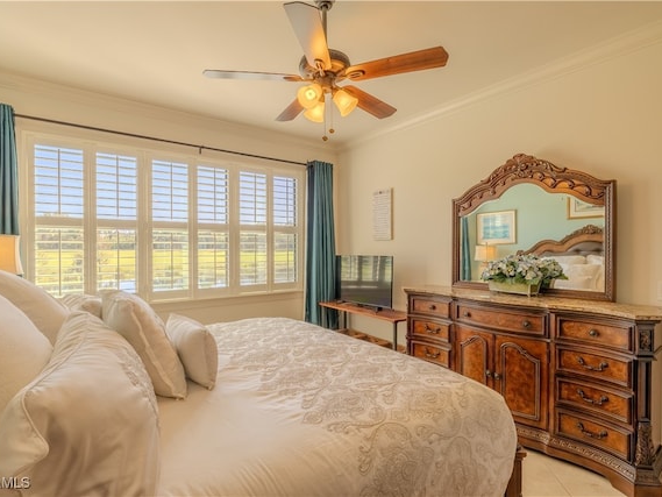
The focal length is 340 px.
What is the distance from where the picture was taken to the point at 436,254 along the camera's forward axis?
3452 mm

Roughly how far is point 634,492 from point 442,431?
5.07 ft

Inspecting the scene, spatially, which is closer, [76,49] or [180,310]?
[76,49]

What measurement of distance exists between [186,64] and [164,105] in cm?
93

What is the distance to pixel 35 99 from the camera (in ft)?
9.10

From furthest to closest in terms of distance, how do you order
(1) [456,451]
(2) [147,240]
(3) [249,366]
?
(2) [147,240], (3) [249,366], (1) [456,451]

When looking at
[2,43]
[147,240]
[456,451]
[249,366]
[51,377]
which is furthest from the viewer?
[147,240]

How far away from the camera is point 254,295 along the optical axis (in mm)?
3948

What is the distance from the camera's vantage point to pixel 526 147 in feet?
9.21

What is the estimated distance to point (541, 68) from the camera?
2626 millimetres

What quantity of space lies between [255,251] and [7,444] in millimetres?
3449

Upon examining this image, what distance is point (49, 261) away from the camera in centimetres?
284

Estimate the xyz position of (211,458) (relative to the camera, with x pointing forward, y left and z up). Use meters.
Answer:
(0.93, 0.33, -0.58)

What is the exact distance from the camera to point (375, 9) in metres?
1.96

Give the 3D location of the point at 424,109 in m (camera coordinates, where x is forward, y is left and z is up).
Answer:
(3.41, -0.92, 1.38)

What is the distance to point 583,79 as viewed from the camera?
8.19ft

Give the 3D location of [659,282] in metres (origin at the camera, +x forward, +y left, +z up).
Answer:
(2.19, -2.06, -0.21)

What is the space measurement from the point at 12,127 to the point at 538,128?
4.14m

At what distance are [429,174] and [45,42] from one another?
326 centimetres

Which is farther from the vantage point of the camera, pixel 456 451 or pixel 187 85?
pixel 187 85

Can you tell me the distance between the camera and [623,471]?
74.8 inches

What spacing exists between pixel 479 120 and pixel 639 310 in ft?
6.29

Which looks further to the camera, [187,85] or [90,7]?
[187,85]
